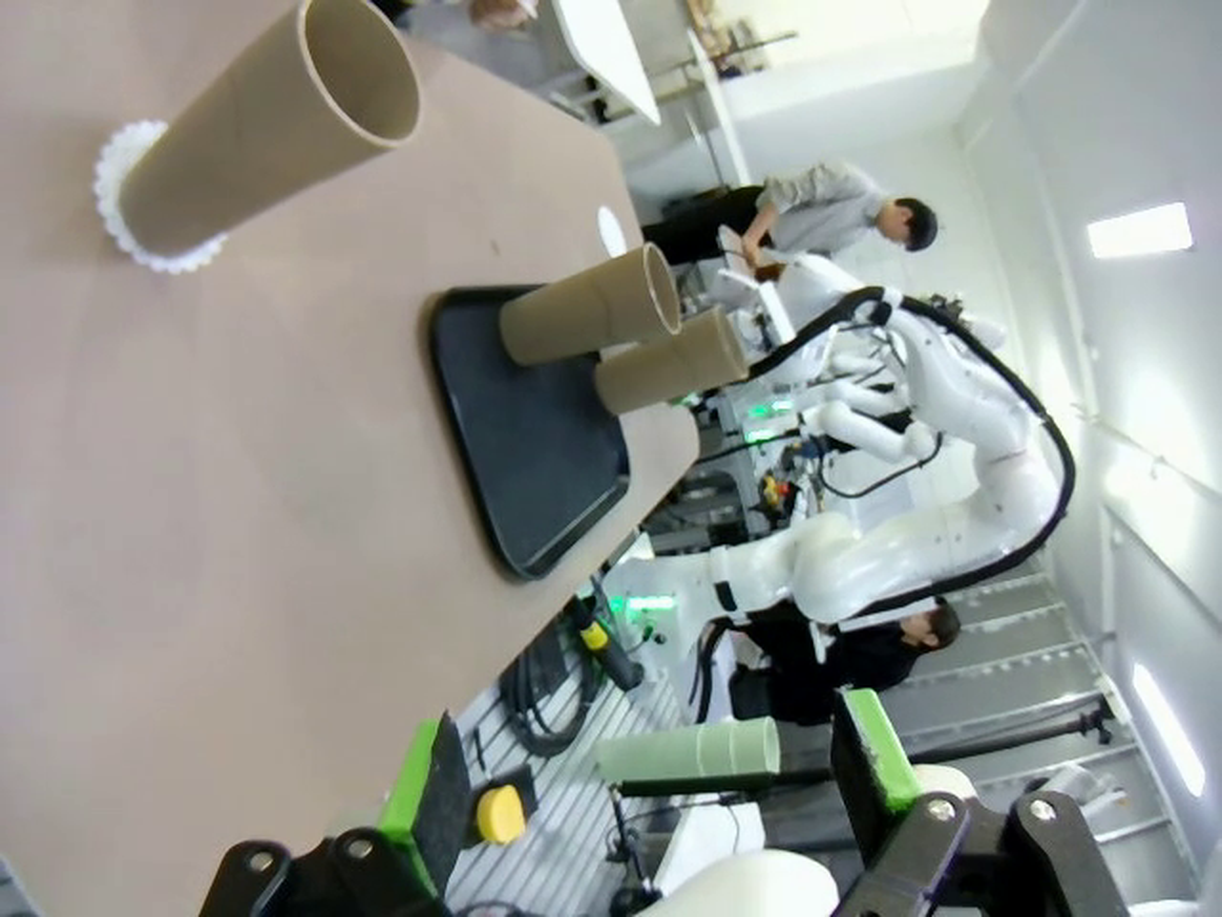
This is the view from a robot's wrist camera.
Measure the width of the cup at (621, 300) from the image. 70 millimetres
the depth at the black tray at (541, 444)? 685 millimetres
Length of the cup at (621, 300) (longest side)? 171 millimetres
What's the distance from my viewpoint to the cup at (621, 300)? 594 millimetres
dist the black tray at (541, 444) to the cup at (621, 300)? 170 millimetres
